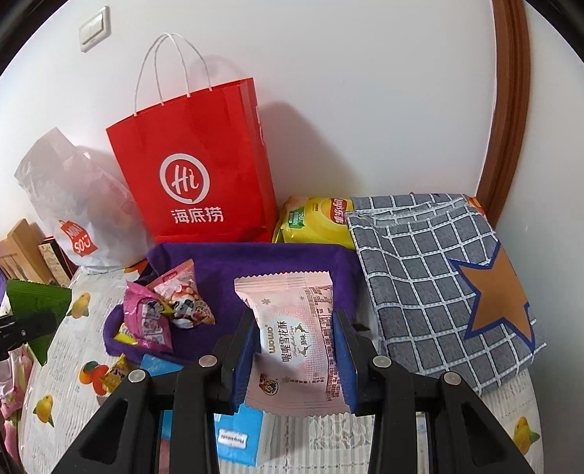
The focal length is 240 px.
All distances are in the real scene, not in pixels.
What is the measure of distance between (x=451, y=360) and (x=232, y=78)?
1.671ft

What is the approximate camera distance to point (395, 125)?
1.211ft

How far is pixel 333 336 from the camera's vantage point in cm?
10.3

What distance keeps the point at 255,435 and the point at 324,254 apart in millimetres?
258

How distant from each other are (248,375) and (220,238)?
321mm

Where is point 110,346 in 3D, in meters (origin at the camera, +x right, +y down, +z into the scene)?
(-0.266, 0.152, 0.247)

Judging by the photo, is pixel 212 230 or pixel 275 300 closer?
pixel 275 300

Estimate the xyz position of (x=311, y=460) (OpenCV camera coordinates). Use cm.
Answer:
(1.9, 22.5, 16.4)

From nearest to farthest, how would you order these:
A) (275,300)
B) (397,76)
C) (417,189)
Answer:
(275,300) → (397,76) → (417,189)

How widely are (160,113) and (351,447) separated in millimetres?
451

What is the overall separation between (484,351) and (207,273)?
430 millimetres

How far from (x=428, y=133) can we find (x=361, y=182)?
0.169 m

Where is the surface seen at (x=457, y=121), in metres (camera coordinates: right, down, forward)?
(0.314, -0.231, 0.343)

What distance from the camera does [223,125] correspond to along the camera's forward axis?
26.2cm

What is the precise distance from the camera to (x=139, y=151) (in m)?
0.285

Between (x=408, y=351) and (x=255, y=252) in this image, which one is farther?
(x=255, y=252)

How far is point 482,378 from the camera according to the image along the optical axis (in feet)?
0.581

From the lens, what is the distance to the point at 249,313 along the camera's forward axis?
10.7 cm

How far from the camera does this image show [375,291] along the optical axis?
26.3 cm

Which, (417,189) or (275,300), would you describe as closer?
(275,300)

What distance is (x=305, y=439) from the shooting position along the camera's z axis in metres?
0.183

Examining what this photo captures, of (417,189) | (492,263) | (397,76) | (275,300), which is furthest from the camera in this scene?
(417,189)

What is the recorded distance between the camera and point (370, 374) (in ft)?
0.228
